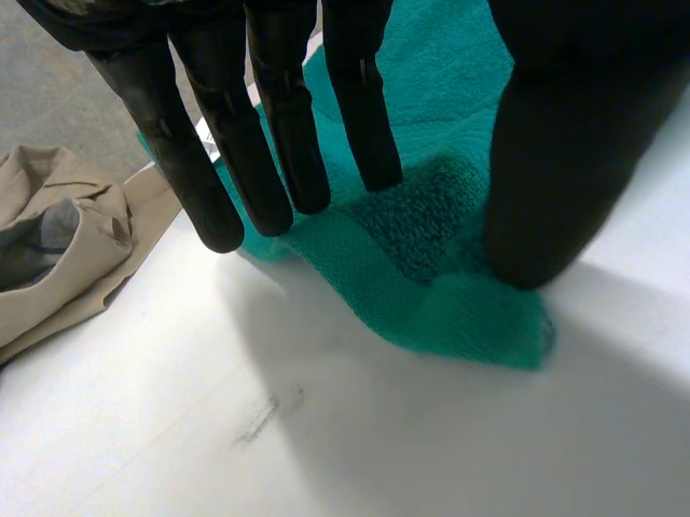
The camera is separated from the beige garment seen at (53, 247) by 29.6 centimetres.
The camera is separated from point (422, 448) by 10.5 centimetres.
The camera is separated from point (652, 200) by 12.5 centimetres.
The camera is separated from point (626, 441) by 8.8 centimetres.
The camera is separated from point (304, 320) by 15.8 centimetres.
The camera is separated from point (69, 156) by 42.5 centimetres.
